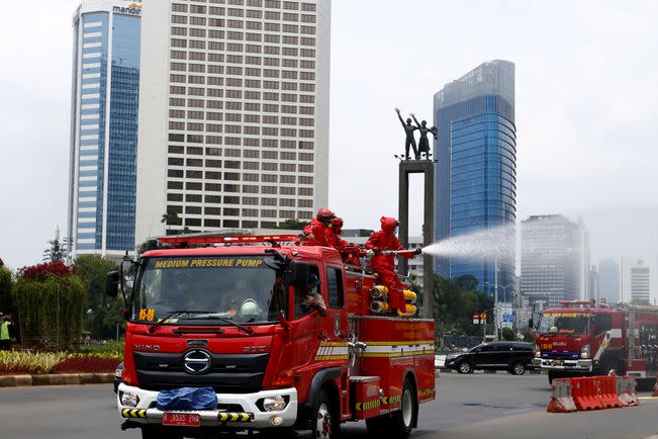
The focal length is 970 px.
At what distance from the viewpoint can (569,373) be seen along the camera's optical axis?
31.2m

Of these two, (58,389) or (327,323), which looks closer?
(327,323)

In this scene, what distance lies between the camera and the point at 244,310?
10.8 m

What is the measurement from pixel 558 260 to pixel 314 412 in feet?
94.7

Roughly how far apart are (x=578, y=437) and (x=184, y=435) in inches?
308

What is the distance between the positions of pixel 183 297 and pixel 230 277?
1.97ft

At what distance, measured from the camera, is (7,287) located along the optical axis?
97.3ft

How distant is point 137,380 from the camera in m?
10.9

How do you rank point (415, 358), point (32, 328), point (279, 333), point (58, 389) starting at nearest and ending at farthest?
point (279, 333)
point (415, 358)
point (58, 389)
point (32, 328)

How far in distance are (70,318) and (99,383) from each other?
420cm

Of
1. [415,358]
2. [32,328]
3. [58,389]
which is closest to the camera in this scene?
[415,358]

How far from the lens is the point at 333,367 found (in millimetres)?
11818

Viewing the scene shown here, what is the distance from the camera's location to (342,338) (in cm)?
1234

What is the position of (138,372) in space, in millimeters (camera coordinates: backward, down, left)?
(-10881, 1711, 2121)

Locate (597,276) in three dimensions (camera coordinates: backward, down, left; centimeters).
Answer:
(-5758, 342, -1608)

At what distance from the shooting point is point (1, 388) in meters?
23.6

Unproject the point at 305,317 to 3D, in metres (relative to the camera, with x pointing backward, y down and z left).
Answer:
(-11.22, 1.13, 0.27)

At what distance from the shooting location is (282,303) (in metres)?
10.9

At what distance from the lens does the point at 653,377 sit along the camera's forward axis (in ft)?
108

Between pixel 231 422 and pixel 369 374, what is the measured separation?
3403 millimetres

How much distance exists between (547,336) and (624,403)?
276 inches

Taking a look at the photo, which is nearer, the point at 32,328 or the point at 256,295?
the point at 256,295

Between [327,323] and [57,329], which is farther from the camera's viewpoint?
[57,329]
